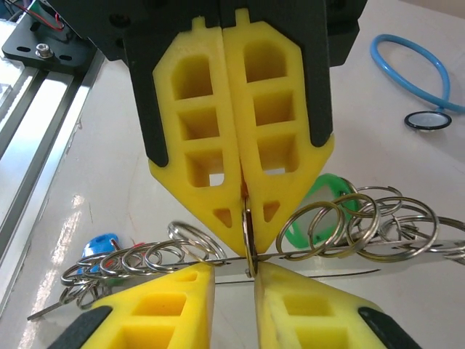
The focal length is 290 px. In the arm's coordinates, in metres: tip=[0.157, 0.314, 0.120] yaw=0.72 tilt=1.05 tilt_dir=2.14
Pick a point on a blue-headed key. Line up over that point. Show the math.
Blue-headed key: pixel (98, 246)
Going straight down, the gripper lands at: (235, 276)
Offset right in the picture ~ -0.065 m
Offset up in the picture ~ 0.037 m
Picture right, in the arm's axes = (cos(yaw), sin(yaw)) = (cos(0.72), sin(0.72)) = (0.752, 0.659)
Picture up, in the arm's axes = (-sin(yaw), cos(yaw)) = (-0.659, 0.752)
Move = offset right * picture right + offset up * picture up = -0.065 * (0.752, 0.659) + 0.037 * (-0.659, 0.752) = (-0.073, -0.015) m
Goal = tip + move = (0.157, 0.314) + (-0.073, -0.015) = (0.084, 0.299) m
Distance to move = sqrt((-0.073)**2 + (-0.015)**2) = 0.075 m
Lined up already (within 0.02 m)? 0.075 >= 0.02, so no
